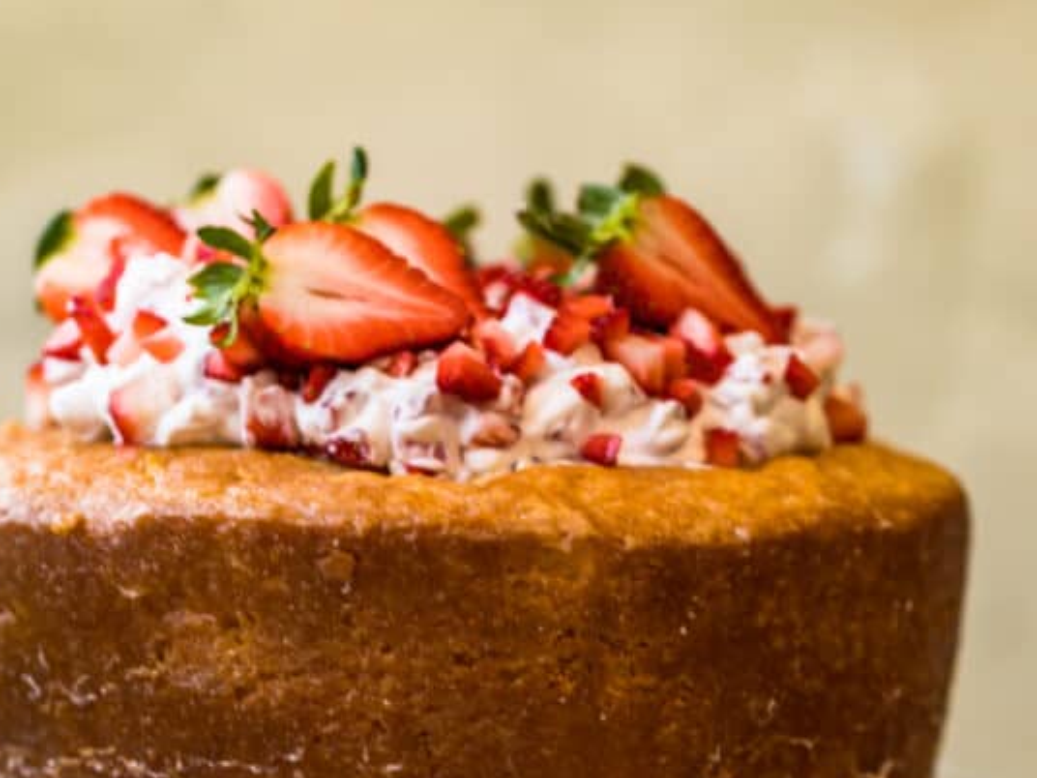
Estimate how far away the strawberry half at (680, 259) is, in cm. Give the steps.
Edges: (642, 201), (781, 342)
Real span: about 4.4 cm
Span in pixels = sqrt((781 - 642)^2 + (342 - 201)^2) = 198 px
Focal length: about 4470 px
Distance from the camera = focal length * real span / span in pixels = 4470 * 4.4 / 198 = 99.3 cm
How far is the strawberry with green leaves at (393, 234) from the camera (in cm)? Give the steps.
Edges: (309, 186), (475, 272)
Real span: about 4.1 cm
Span in pixels = sqrt((475 - 309)^2 + (272 - 186)^2) = 187 px
Distance from the camera = focal length * real span / span in pixels = 4470 * 4.1 / 187 = 98.0 cm
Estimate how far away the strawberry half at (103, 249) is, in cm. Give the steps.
Edges: (33, 300), (174, 214)
Real span: about 3.8 cm
Span in pixels = sqrt((174 - 33)^2 + (300 - 214)^2) = 165 px
Distance from the camera = focal length * real span / span in pixels = 4470 * 3.8 / 165 = 102.9 cm
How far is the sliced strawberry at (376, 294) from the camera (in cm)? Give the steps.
Edges: (256, 296), (476, 315)
Real span: about 4.7 cm
Span in pixels = sqrt((476 - 256)^2 + (315 - 296)^2) = 221 px
Distance from the camera = focal length * real span / span in pixels = 4470 * 4.7 / 221 = 95.1 cm
